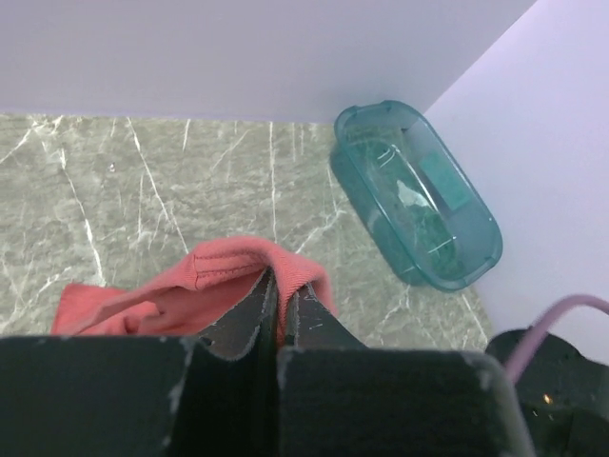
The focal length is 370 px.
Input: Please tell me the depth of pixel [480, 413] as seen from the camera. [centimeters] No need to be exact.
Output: Around 3cm.
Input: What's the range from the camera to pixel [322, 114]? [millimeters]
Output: Around 717mm.
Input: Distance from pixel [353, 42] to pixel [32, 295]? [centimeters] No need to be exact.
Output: Around 55cm.
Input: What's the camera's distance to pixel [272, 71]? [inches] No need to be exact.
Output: Around 23in.
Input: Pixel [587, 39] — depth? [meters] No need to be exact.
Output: Around 0.56m.
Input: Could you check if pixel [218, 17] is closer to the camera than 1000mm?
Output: Yes.
